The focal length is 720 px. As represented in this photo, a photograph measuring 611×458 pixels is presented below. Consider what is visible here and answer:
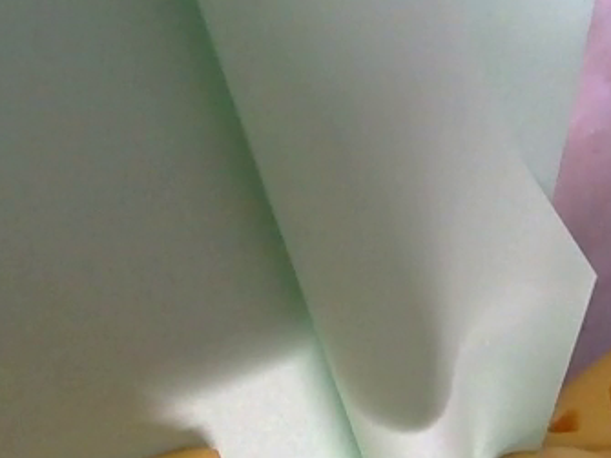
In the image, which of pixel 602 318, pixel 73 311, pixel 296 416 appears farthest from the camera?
pixel 602 318

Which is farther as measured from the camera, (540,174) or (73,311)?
(540,174)

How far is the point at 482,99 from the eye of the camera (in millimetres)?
101

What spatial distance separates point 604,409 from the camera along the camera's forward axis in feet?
0.422

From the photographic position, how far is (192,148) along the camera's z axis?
0.252 feet

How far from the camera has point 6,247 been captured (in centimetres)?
6.8

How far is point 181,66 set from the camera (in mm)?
73

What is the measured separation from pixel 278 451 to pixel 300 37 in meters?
0.057

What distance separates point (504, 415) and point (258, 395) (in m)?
0.046

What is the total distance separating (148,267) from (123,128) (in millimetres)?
16

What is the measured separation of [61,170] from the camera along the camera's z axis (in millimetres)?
69

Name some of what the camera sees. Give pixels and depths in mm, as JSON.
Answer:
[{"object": "paper", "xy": [70, 179], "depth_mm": 70}]

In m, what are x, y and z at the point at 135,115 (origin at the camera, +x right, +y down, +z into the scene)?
(-0.016, -0.011, 0.072)

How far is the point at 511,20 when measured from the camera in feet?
0.334

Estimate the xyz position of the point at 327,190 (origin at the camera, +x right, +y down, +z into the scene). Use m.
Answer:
(0.003, -0.005, 0.088)

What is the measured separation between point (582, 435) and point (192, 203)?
0.283 ft

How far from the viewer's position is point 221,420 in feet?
0.306

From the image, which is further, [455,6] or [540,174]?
[540,174]
